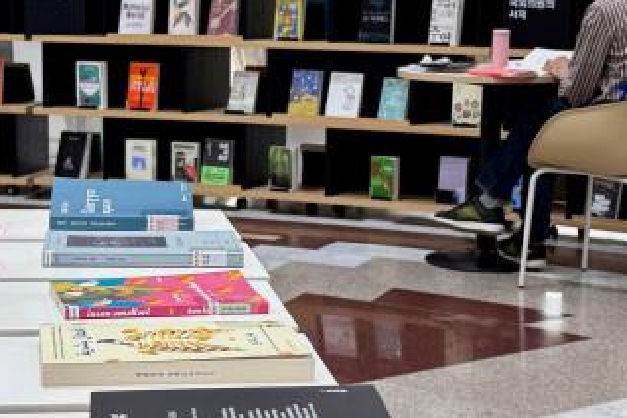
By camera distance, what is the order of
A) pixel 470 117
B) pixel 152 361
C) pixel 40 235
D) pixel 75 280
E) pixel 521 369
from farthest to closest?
1. pixel 470 117
2. pixel 521 369
3. pixel 40 235
4. pixel 75 280
5. pixel 152 361

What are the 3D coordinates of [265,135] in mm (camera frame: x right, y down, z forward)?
(-262, -399, 7571)

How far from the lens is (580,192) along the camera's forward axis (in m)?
6.75

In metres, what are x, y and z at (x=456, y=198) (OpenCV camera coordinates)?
(0.71, -0.05, 7.00)

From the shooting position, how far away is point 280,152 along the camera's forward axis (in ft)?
24.0

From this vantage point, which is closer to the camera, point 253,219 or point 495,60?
point 495,60

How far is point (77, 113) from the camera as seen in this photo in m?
7.52

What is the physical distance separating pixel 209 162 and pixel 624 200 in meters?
2.17

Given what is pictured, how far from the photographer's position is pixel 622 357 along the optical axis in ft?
15.4

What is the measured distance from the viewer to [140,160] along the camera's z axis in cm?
764

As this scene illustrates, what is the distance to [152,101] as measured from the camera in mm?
7485

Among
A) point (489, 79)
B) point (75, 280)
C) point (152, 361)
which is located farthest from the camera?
point (489, 79)

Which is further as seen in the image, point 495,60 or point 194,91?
point 194,91

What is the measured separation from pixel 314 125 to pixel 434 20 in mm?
790

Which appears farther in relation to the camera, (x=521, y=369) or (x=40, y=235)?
(x=521, y=369)

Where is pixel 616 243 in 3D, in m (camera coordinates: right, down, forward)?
(1.44, 0.17, 6.73)

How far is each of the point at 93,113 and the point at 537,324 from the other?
3249 millimetres

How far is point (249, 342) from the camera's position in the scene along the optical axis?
1.52m

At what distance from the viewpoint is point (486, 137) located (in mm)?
6087

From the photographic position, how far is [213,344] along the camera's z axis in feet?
4.97

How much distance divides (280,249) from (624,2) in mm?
1890

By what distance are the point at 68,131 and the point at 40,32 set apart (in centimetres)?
64

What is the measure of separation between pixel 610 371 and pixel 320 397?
11.0 ft
